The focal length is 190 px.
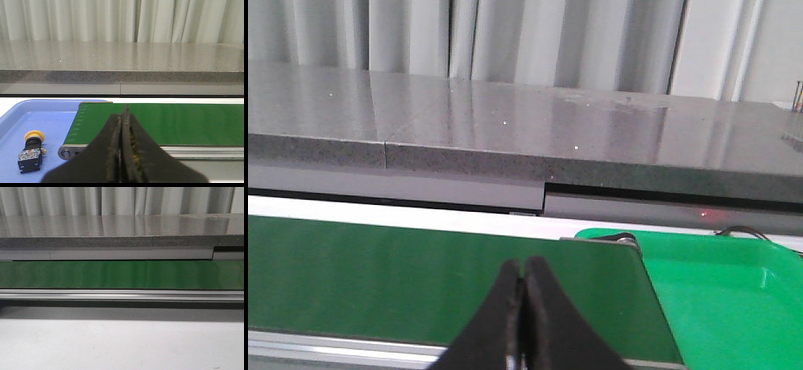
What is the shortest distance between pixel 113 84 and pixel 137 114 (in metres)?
0.24

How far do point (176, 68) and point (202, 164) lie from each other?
0.34m

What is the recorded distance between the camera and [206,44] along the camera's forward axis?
3.643ft

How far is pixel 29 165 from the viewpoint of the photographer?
329 mm

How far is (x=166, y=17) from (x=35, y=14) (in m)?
0.76

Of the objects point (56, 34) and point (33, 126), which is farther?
point (56, 34)

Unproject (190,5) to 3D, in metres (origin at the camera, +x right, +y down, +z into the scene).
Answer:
(0.396, -0.448, 1.095)

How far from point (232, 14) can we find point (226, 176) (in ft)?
3.61

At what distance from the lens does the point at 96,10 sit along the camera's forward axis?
1.08 metres

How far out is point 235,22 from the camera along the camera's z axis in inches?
45.23

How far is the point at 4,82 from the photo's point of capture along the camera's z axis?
60.4 centimetres

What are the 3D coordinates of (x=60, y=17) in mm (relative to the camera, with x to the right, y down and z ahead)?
(-360, -377, 1088)

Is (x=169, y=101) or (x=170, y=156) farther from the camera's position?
(x=169, y=101)

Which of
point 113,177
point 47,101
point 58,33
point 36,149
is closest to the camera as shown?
point 113,177

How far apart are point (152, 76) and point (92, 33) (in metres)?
0.66

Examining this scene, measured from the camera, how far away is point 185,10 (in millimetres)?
1102

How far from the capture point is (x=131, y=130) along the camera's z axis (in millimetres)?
96

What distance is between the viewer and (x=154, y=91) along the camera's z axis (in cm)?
63.5

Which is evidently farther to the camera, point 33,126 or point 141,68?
point 141,68

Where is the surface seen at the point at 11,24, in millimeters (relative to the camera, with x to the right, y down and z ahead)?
(-641, -336, 1091)

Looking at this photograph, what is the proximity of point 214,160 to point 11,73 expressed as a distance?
0.60 m

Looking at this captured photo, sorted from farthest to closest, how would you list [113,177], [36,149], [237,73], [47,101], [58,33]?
[58,33] > [237,73] > [47,101] > [36,149] > [113,177]

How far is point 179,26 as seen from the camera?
1135 mm
